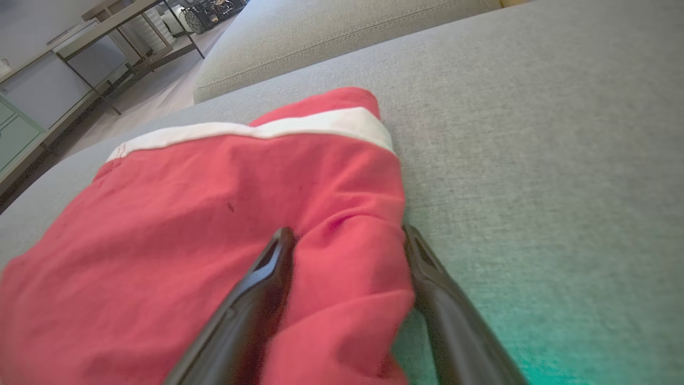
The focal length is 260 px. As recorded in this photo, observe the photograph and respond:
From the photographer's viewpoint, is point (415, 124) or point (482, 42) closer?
point (415, 124)

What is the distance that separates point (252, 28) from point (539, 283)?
585 millimetres

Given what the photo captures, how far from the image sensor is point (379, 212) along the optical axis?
0.087 metres

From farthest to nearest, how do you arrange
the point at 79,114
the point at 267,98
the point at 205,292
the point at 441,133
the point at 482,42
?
the point at 79,114 → the point at 267,98 → the point at 482,42 → the point at 441,133 → the point at 205,292

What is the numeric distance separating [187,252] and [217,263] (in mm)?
13

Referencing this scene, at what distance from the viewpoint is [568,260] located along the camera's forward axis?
80mm

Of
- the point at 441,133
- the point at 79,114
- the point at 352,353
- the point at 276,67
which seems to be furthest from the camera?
the point at 79,114

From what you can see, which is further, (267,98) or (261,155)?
(267,98)

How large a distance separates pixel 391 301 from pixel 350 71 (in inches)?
7.70

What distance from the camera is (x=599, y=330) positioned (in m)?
0.068

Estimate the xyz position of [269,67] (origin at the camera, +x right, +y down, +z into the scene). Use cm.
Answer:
(-12.0, -24.2, 43.2)

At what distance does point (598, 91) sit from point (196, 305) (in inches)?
7.34

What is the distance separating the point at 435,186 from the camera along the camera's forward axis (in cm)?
11.1

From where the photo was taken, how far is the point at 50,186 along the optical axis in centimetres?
30.4

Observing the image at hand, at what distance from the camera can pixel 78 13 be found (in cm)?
210.0

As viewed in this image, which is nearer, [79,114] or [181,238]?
[181,238]

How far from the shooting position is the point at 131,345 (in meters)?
0.081

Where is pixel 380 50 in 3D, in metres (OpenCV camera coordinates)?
(0.033, -0.140, 0.223)

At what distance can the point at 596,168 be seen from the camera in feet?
0.306

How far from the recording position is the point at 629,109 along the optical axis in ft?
0.340

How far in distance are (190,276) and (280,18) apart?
1.701 feet

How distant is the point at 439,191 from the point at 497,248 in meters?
0.032

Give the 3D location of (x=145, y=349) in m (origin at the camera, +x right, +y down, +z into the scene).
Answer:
(-0.060, 0.041, 0.078)
